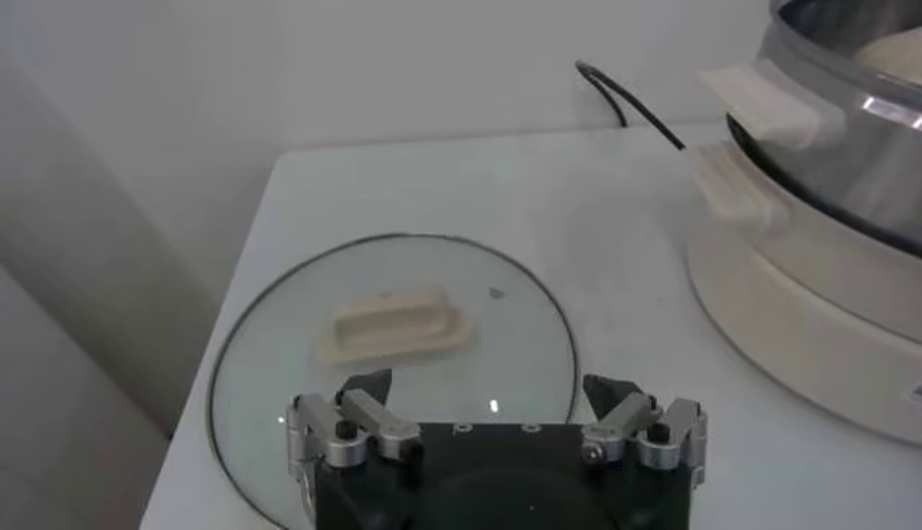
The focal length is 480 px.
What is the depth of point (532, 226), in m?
0.484
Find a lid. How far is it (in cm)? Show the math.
Position in the image: (388, 339)
Endpoints: (209, 432), (549, 294)
Size in pixels = √((549 - 209)² + (432 - 294)²) = 367 px
Physical size ≈ 27.7 cm
Distance from the camera = focal length · physical size / size in pixels = 480 · 27.7 / 367 = 36.2 cm
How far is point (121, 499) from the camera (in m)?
0.664
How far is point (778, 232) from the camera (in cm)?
29.8
